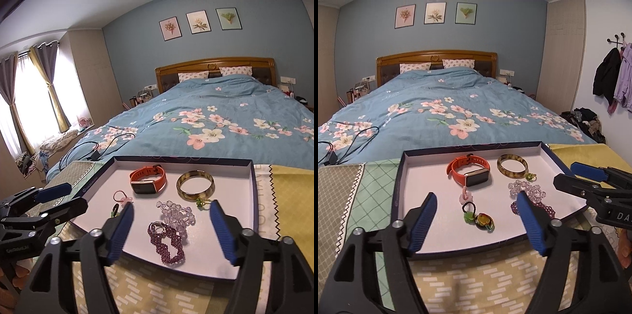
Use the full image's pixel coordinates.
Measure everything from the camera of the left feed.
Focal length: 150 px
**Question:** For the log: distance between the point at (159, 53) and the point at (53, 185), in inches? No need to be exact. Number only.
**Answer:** 95

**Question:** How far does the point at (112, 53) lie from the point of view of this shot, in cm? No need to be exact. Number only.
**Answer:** 233

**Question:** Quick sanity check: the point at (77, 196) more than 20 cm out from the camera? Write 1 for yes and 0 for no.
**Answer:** 1

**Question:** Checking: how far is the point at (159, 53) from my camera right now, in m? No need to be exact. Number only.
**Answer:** 1.99

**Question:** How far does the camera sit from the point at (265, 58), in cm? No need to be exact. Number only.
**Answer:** 125

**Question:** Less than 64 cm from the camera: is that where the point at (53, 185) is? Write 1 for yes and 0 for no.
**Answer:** 1

